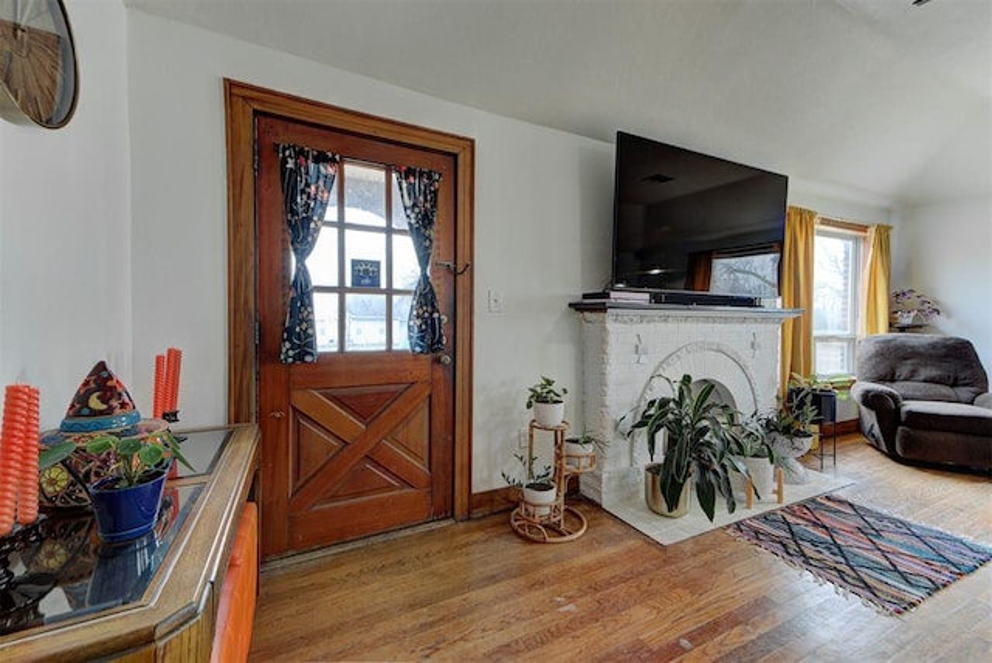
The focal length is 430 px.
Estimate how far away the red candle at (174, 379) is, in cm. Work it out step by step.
Edge pixels: (175, 347), (172, 411)
True size ≈ 20.5 cm
Size in pixels = sqrt((175 - 172)^2 + (411 - 347)^2) = 64 px
Distance = focal length * true size / size in pixels = 430 * 20.5 / 64 = 137.7 cm
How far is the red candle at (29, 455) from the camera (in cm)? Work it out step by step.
Edge pixels: (29, 385), (27, 524)
True size ≈ 23.3 cm
Size in pixels = sqrt((29 - 27)^2 + (524 - 385)^2) = 139 px
Distance = focal length * true size / size in pixels = 430 * 23.3 / 139 = 72.1 cm
